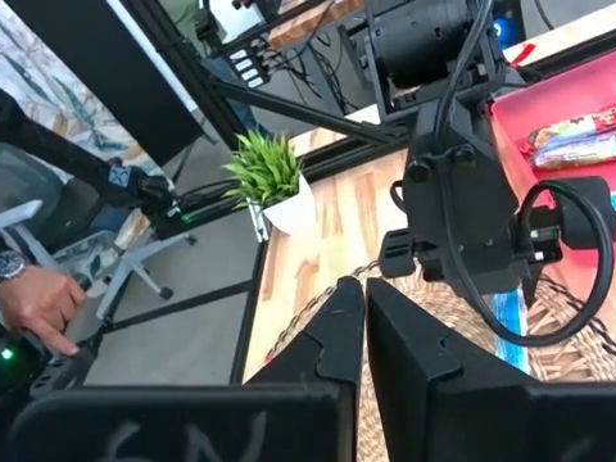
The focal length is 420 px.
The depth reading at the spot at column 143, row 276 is 2.28 meters.
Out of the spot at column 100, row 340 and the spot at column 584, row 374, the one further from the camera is the spot at column 100, row 340.
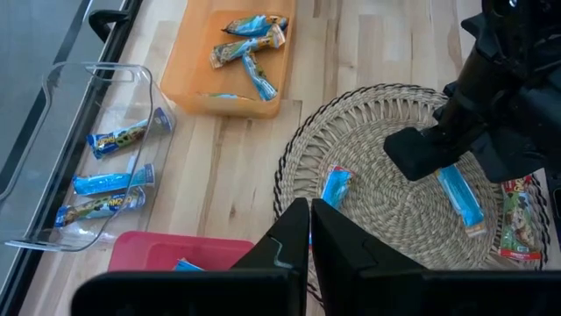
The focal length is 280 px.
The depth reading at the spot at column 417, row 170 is 0.32 meters.
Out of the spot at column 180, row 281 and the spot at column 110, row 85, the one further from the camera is the spot at column 110, row 85.
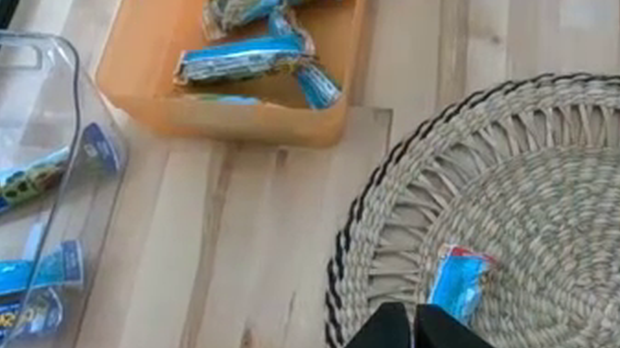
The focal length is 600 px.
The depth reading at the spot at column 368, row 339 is 0.09 meters.
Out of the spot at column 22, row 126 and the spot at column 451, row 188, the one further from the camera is the spot at column 22, row 126.
